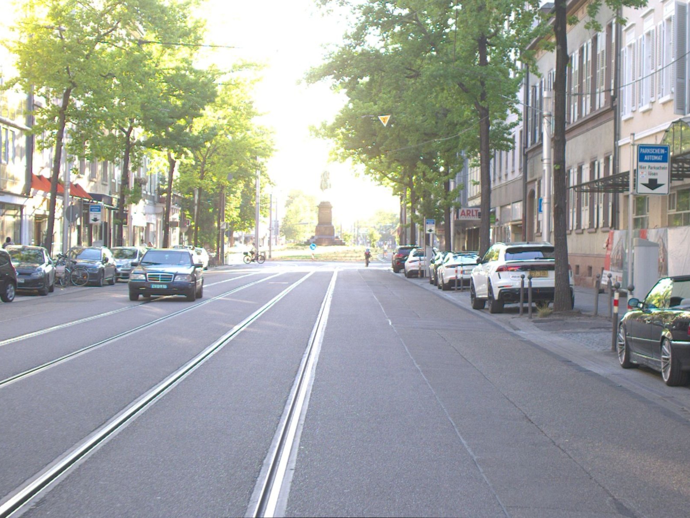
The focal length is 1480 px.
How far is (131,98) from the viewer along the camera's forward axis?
54.7m

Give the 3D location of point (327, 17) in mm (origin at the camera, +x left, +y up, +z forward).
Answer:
(602, 8137, 50203)

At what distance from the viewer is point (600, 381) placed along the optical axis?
1720cm

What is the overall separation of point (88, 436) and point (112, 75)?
4219cm

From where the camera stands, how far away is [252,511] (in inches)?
324

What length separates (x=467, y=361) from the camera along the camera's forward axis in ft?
64.6

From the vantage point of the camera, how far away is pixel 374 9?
4966 centimetres

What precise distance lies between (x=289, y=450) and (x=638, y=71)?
3838cm

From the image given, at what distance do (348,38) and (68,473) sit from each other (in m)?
43.5

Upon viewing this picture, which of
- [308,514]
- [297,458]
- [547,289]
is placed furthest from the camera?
[547,289]

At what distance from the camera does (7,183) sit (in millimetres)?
59126

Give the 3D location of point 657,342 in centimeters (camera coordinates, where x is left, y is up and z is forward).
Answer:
(-393, -105, 1860)

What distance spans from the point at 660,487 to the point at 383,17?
4193cm

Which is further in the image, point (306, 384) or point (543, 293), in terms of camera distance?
point (543, 293)

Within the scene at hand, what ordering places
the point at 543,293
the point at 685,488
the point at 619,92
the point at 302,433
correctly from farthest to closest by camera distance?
1. the point at 619,92
2. the point at 543,293
3. the point at 302,433
4. the point at 685,488

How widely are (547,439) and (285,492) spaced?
3.39 meters

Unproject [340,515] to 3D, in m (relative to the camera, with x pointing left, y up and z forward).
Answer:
(0.02, -1.42, 8.27)

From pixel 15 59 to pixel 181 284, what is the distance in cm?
2491

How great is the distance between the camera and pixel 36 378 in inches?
626

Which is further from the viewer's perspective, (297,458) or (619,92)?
(619,92)

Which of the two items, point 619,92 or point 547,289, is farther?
point 619,92

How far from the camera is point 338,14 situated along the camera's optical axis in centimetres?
5014

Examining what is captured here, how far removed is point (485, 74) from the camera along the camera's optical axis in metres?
50.6
